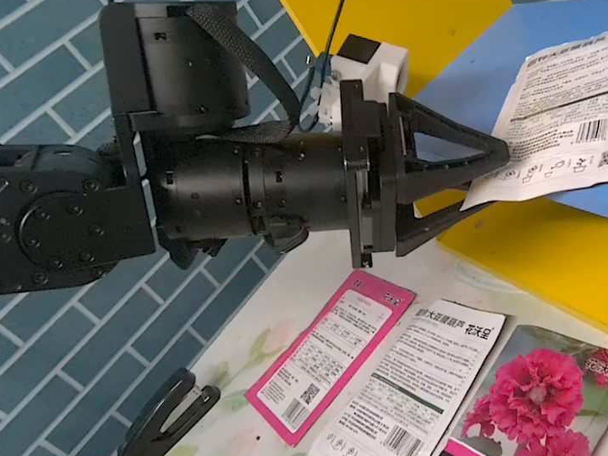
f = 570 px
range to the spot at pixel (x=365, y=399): 0.50 m
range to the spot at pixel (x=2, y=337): 0.72 m
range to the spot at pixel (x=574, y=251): 0.46 m
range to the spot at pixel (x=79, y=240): 0.31 m
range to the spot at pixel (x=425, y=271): 0.58 m
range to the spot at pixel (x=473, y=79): 0.48 m
